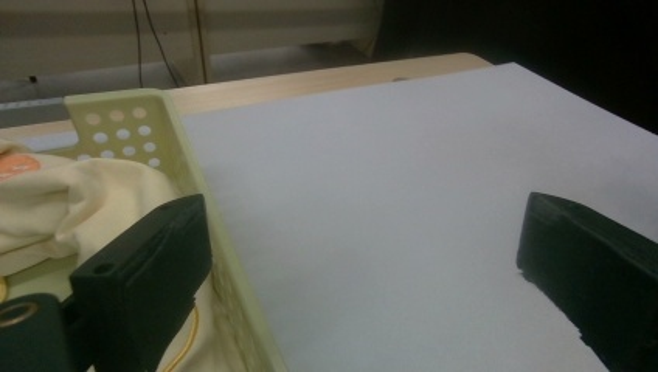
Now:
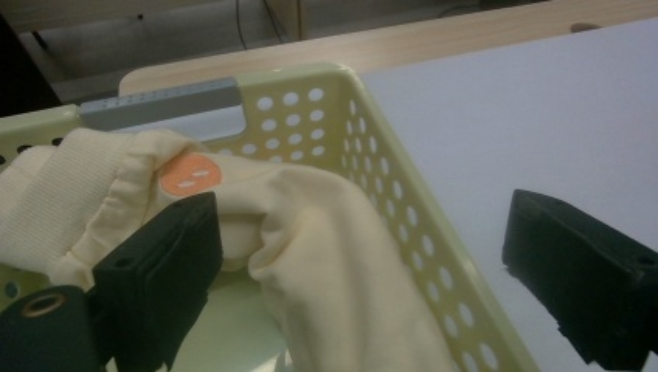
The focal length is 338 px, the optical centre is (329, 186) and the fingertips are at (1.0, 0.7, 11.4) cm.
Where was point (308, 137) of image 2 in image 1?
[141, 149]
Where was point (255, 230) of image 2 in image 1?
[65, 205]
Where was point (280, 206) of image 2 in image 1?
[84, 183]
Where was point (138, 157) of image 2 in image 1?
out of view
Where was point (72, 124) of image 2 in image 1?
out of view
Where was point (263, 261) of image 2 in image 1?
[67, 226]
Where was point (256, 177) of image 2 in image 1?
[65, 164]
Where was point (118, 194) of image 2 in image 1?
out of view
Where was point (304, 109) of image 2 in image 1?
[131, 124]
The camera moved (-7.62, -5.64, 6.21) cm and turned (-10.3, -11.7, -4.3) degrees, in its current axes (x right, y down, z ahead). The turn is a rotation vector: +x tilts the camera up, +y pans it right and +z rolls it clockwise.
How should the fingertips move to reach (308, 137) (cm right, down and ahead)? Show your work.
Match in image 1: (141, 149)
Lens distortion: small
Without the rotation = (141, 149) rotated by (10.3, 11.7, 4.3) degrees = (223, 80)
Disparity in x = 223 - 308 = -85 px
Pixels from centre = 223 - 329 = -106 px
Depth = (focal length * move right - pixels from centre * move ahead) / disparity = (338 * (-7.62) - (-106) * 6.21) / (-85) = (-2575.56 - (-658.26)) / (-85) = -1917.3 / (-85) = 22.6 cm
Right of the camera = (x - centre x) * depth / focal length = (308 - 329) * 22.6 / 338 = -1.4 cm
Down from the camera = (y - centre y) * depth / focal length = (137 - 186) * 22.6 / 338 = -3.3 cm
From the fingertips = (right, down, depth) - fingertips = (-1.4, -3.3, 22.6) - (1.0, 0.7, 11.4) = (-2.4, -4.0, 11.2) cm
Between the fingers? no
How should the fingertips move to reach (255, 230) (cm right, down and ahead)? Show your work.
Match in image 1: (65, 205)
Lens distortion: small
Without the rotation = (65, 205) rotated by (10.3, 11.7, 4.3) degrees = (162, 130)
Disparity in y = 130 - 230 = -100 px
Pixels from centre = 130 - 186 = -56 px
Depth = (focal length * move down - pixels from centre * move ahead) / disparity = (338 * (-5.64) - (-56) * 6.21) / (-100) = (-1906.32 - (-347.76)) / (-100) = -1558.56 / (-100) = 15.6 cm
Right of the camera = (x - centre x) * depth / focal length = (255 - 329) * 15.6 / 338 = -3.4 cm
Down from the camera = (y - centre y) * depth / focal length = (230 - 186) * 15.6 / 338 = 2.0 cm
From the fingertips = (right, down, depth) - fingertips = (-3.4, 2.0, 15.6) - (1.0, 0.7, 11.4) = (-4.4, 1.3, 4.2) cm
Between the fingers? no
